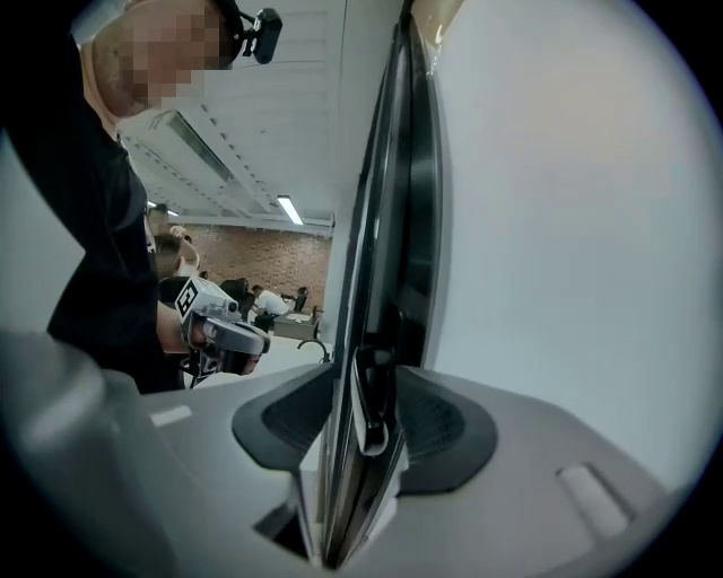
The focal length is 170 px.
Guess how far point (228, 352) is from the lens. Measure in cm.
Approximately 22.3cm.
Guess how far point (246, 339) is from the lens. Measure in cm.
Approximately 20.6cm.
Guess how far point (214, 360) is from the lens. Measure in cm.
Approximately 21.3cm.
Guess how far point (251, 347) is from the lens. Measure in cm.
Approximately 20.5cm.
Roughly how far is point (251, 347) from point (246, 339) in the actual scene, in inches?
Straight line: 0.5in.
